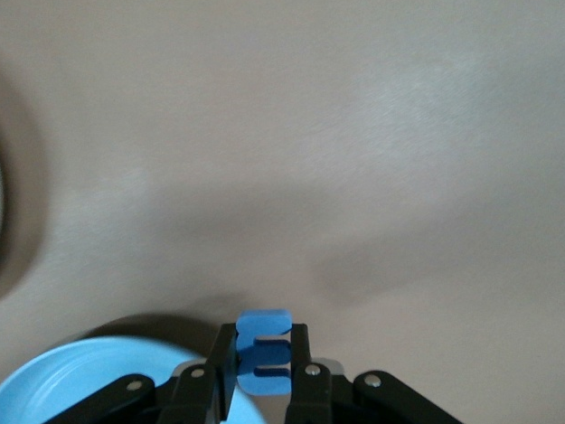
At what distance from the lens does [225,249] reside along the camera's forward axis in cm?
22.6

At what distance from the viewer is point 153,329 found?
23.2 cm

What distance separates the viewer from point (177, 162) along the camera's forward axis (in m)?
0.221

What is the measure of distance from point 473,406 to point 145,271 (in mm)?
237

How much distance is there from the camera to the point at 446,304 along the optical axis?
225mm

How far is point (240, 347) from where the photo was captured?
0.473 ft

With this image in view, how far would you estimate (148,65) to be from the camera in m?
0.216

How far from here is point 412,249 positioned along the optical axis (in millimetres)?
222

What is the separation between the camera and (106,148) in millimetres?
222

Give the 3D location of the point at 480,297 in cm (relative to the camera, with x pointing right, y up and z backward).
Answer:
(12.9, -5.6, -22.4)

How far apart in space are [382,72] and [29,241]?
0.823 feet

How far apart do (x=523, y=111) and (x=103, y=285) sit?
0.289 m

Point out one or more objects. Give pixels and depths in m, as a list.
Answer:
- blue letter (263,350): 0.143 m

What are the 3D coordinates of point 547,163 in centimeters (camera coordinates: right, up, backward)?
(16.5, 3.1, -21.5)

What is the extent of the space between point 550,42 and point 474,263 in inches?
5.56
